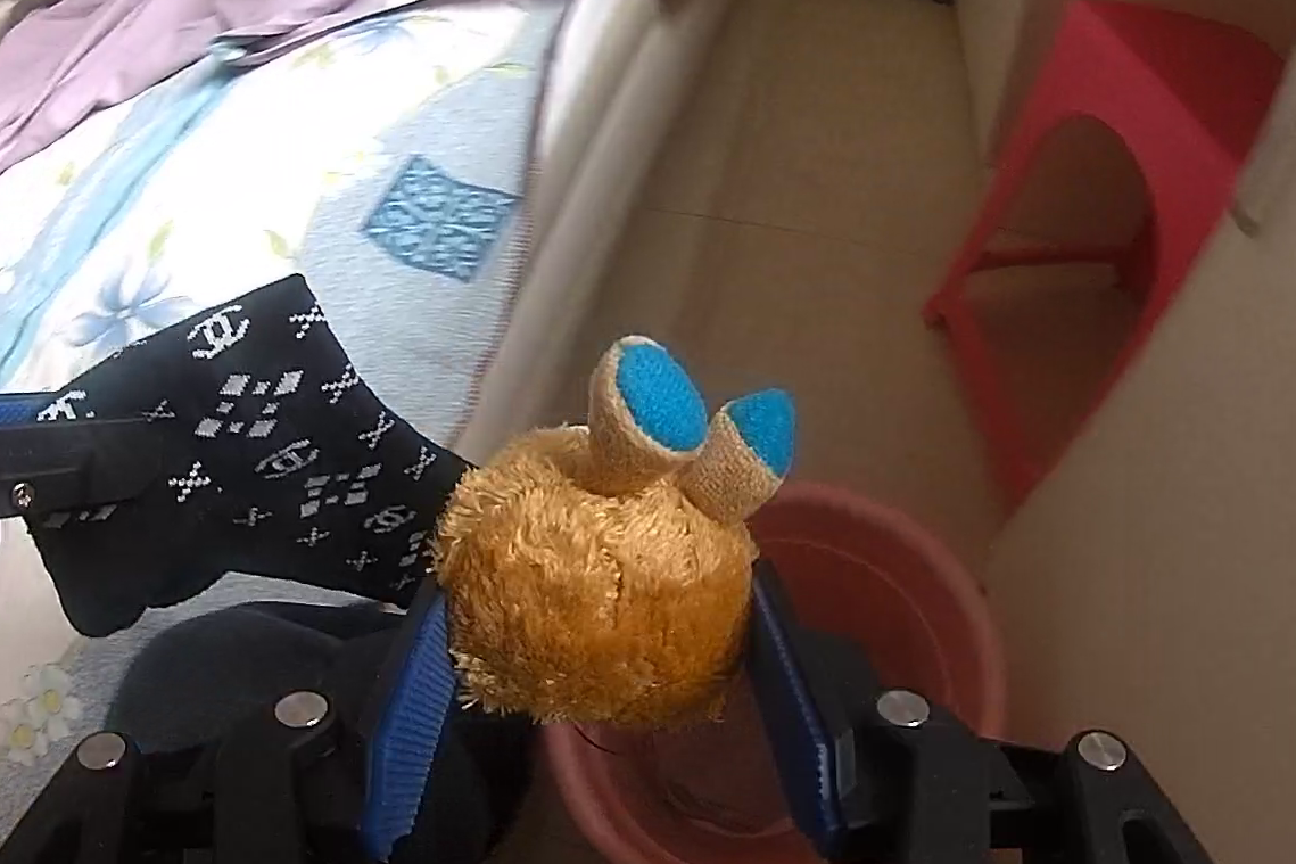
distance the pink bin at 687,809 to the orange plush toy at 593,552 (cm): 56
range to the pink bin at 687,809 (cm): 54
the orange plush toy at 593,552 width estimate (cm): 5
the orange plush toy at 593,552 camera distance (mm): 99
